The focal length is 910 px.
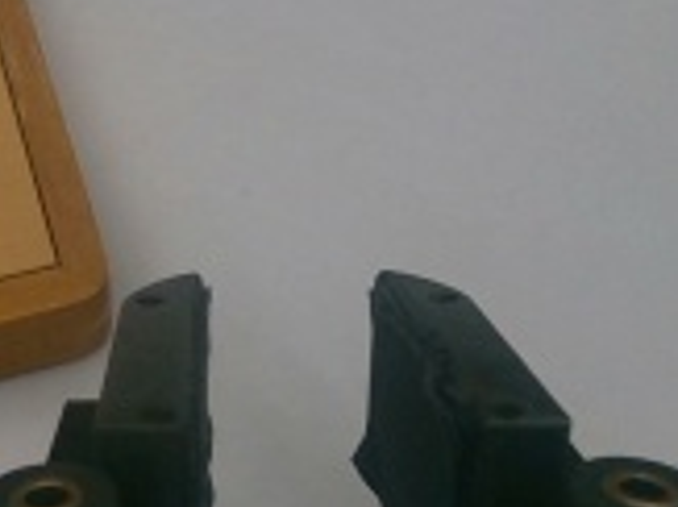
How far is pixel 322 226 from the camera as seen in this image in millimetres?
199

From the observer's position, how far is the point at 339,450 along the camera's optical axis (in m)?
0.168

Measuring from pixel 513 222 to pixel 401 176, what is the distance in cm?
2.7

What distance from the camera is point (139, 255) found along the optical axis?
0.186 m

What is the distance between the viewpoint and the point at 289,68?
0.226 meters

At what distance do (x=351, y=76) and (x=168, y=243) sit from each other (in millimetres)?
68

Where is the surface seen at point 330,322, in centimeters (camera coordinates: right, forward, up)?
(-0.2, 18.4, -1.4)

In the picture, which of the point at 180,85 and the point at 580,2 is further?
the point at 580,2

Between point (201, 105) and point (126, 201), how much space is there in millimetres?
34

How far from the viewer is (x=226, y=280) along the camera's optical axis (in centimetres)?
18.6

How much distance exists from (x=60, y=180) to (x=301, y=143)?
0.064 meters

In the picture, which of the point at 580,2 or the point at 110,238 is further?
the point at 580,2

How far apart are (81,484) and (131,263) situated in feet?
0.394

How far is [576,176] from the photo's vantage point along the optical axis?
0.220 m

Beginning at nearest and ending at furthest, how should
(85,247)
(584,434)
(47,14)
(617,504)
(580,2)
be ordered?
1. (617,504)
2. (85,247)
3. (584,434)
4. (47,14)
5. (580,2)

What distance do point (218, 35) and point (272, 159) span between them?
0.141ft

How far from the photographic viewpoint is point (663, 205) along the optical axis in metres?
0.219

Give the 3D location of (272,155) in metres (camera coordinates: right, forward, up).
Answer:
(-0.016, 0.208, 0.022)

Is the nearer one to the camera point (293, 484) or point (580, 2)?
point (293, 484)

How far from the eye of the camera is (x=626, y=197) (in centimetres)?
21.8

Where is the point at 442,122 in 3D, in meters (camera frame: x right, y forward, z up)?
(0.024, 0.223, 0.031)

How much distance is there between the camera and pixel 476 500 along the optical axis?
7.5 cm

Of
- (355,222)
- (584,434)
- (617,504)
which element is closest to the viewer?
(617,504)
